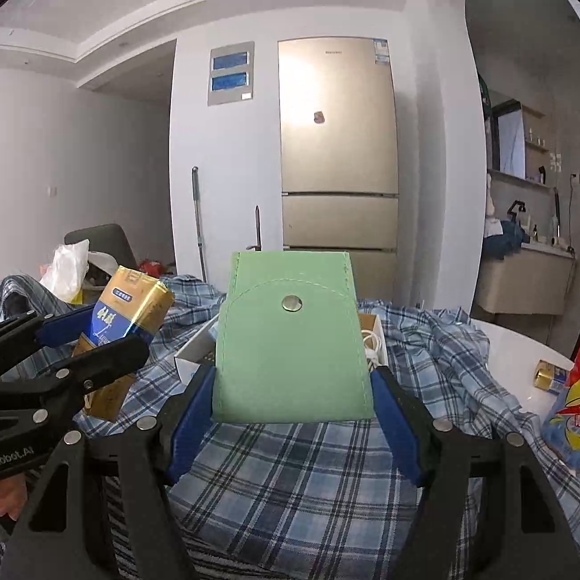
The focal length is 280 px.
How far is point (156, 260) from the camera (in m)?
3.32
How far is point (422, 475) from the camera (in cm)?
5.6
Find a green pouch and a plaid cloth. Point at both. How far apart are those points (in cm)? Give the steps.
Green pouch: at (288, 363), depth ≈ 11.7 cm
Plaid cloth: at (293, 500), depth ≈ 17.5 cm
Gap in the image plane ≈ 13.2 cm
Depth gap = 17.5 - 11.7 = 5.8 cm
Distance = sqrt(gap in the image plane^2 + depth gap^2) = sqrt(13.2^2 + 5.8^2) = 14.4 cm
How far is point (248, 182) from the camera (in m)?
1.65
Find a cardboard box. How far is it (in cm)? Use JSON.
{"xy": [135, 302], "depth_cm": 13.1}
